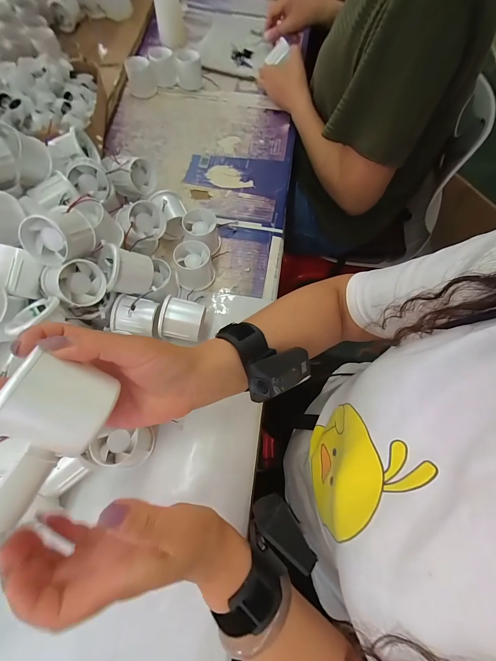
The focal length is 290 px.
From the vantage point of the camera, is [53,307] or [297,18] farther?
[297,18]

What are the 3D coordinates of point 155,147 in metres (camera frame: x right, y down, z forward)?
(-0.183, -0.364, 0.576)

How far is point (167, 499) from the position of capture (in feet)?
1.06

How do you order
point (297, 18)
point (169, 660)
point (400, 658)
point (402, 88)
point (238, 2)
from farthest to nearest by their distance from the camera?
point (238, 2) → point (297, 18) → point (402, 88) → point (169, 660) → point (400, 658)

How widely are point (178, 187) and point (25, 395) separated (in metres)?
0.45

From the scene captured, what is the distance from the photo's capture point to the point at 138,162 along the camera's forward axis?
1.451 feet

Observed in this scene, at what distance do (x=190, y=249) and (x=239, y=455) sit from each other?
285mm

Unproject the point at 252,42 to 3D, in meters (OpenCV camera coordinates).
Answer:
(0.011, -0.697, 0.702)

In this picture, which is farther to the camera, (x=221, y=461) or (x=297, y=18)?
(x=297, y=18)

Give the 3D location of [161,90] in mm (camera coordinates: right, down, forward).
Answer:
(-191, -532, 643)

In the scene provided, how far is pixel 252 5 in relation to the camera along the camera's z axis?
82.3 centimetres

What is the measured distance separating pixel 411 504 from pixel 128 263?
356 millimetres

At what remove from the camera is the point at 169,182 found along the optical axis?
0.53 metres

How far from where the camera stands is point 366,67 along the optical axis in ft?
1.23

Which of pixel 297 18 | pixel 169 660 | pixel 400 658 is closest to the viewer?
pixel 400 658

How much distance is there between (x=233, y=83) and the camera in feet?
2.16

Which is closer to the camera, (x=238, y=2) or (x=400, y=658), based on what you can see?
(x=400, y=658)

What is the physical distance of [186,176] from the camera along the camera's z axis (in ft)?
1.79

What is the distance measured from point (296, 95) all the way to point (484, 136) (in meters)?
0.34

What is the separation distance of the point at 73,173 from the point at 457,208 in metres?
1.18

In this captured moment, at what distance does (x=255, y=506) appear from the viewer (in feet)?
0.88

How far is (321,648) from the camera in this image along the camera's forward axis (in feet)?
0.79

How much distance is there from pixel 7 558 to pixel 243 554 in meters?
0.16
